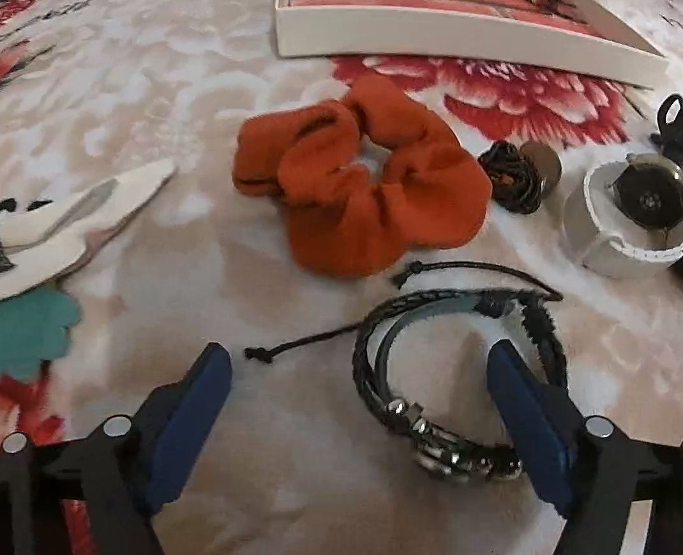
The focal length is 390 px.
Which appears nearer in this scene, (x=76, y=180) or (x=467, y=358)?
(x=467, y=358)

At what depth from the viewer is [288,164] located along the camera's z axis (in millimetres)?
125

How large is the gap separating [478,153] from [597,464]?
15.7cm

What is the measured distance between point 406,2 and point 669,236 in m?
0.28

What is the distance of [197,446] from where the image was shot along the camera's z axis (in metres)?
0.09

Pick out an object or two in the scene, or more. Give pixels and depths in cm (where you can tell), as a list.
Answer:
- orange scrunchie (357, 184): 13.3 cm
- black braided bracelet (420, 342)
- white tray (420, 40): 21.7 cm
- small dark knot bracelet (514, 175)

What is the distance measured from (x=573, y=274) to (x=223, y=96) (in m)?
0.20

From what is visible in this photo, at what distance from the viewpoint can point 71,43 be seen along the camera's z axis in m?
0.28

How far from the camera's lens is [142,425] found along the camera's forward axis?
0.07m

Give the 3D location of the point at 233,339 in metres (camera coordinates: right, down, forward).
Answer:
(-0.036, 0.021, 0.127)

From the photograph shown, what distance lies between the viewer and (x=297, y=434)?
11.1 cm

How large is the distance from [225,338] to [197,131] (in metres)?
0.12

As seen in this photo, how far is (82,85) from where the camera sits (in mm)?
223

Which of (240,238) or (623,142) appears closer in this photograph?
(240,238)

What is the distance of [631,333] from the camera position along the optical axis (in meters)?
0.12

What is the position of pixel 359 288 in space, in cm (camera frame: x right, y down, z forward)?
(0.6, 0.4, 13.9)

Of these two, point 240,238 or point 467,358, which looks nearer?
point 467,358

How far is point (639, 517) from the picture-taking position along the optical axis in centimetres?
8.1
